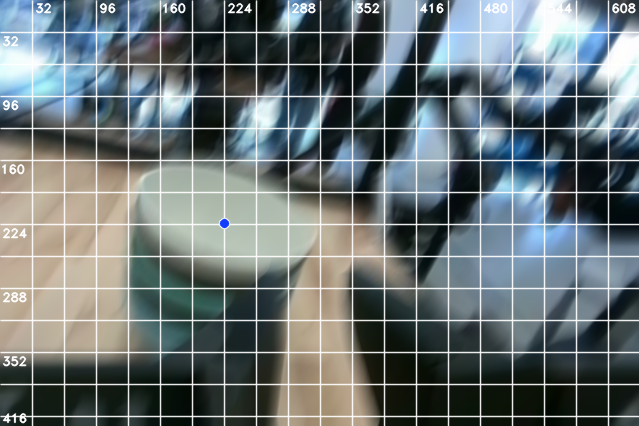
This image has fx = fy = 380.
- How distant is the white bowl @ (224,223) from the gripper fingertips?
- roughly 27.1 cm
